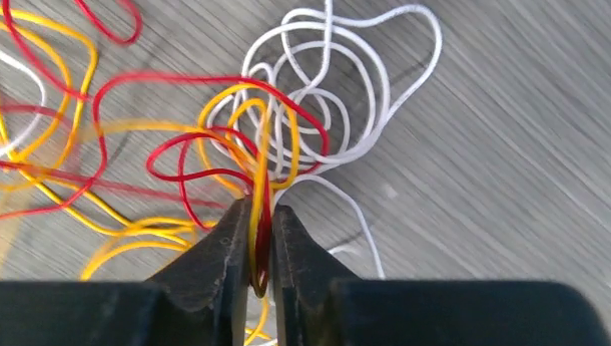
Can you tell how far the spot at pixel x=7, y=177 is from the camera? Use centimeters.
16.5 centimeters
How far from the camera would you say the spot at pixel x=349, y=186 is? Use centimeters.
16.3 centimeters
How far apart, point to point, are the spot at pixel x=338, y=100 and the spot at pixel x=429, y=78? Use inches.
1.2 inches
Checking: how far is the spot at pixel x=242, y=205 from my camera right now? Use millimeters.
139 millimeters
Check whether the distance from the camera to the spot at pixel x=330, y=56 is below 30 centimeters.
yes
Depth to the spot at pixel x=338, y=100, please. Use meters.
0.148 meters
